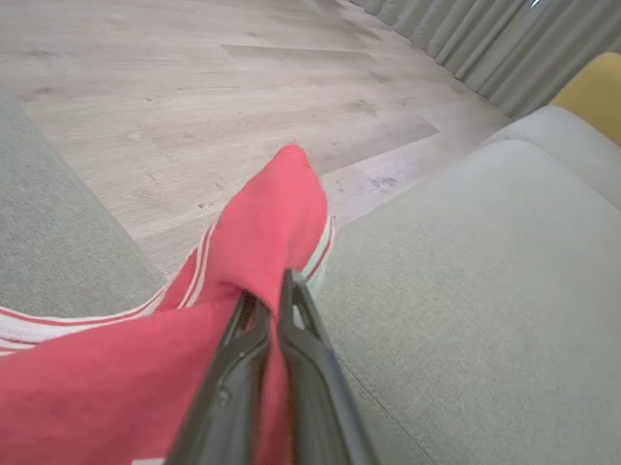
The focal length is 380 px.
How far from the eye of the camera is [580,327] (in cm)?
49.6

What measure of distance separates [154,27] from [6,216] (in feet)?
4.510

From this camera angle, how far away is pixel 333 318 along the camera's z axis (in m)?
0.364

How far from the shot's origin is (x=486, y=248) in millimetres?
528

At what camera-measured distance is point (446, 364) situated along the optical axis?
355 millimetres

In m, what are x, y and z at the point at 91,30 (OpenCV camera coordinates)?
(-0.675, -0.629, 1.129)

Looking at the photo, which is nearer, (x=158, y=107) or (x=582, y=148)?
(x=158, y=107)

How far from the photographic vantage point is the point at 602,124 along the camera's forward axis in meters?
2.036

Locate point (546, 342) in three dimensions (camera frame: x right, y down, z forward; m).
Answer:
(0.260, 0.122, 0.436)

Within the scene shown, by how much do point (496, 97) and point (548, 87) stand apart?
328mm

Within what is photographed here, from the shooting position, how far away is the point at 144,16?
1.351 m

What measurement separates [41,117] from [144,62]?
17.54 inches

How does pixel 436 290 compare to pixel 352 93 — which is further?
pixel 352 93

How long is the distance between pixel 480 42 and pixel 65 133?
3.033 meters

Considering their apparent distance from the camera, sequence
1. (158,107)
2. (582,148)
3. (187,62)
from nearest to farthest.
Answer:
1. (158,107)
2. (187,62)
3. (582,148)

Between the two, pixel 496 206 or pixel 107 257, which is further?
pixel 496 206

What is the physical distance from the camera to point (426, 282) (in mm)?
422

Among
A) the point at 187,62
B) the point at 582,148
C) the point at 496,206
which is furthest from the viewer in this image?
the point at 582,148

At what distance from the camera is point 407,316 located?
37.6 centimetres

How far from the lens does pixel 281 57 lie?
1690mm

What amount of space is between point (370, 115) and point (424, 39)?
187.8cm

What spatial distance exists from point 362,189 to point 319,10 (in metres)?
1.851

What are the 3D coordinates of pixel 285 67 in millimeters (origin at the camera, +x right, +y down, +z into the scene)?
(-108, -697, 1634)
